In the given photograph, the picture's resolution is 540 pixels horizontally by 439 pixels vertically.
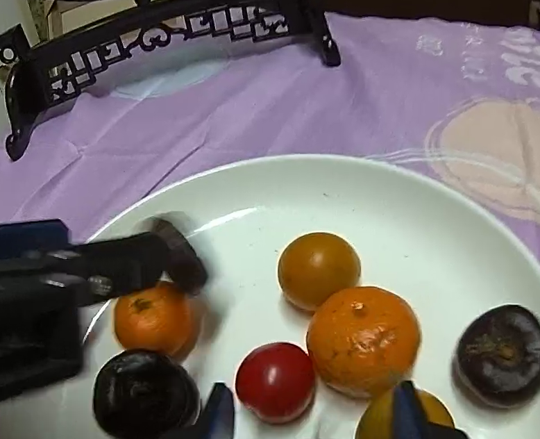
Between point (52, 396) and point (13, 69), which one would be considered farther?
point (13, 69)

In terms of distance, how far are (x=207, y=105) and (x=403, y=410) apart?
35.2 cm

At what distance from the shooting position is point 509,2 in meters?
0.838

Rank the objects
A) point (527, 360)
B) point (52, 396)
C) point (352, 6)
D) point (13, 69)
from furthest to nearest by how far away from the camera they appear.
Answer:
point (352, 6) > point (13, 69) > point (52, 396) > point (527, 360)

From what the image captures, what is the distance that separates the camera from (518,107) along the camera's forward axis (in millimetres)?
318

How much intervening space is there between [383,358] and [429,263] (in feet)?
0.244

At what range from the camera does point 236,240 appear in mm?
236

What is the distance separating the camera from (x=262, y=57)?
47.7 cm

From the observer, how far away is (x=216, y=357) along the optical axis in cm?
18.9

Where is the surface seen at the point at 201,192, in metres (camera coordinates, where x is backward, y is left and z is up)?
(-0.244, 0.039, 0.016)

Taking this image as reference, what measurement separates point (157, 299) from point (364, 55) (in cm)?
35.8

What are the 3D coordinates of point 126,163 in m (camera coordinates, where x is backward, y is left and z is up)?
(-0.348, 0.122, 0.050)

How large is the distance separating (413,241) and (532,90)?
0.262 metres

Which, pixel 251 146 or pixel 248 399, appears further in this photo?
pixel 251 146

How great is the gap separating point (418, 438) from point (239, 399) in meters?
0.088

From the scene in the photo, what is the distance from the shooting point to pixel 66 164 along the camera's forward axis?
1.192 ft

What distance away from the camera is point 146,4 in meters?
0.421

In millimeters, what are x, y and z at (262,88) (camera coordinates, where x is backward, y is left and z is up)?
(-405, 10, 128)

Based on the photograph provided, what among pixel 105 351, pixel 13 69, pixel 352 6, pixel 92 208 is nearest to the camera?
pixel 105 351

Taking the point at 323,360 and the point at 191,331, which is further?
the point at 191,331

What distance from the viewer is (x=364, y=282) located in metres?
0.205

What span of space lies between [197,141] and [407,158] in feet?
0.534

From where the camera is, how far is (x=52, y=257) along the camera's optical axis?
3.81 inches
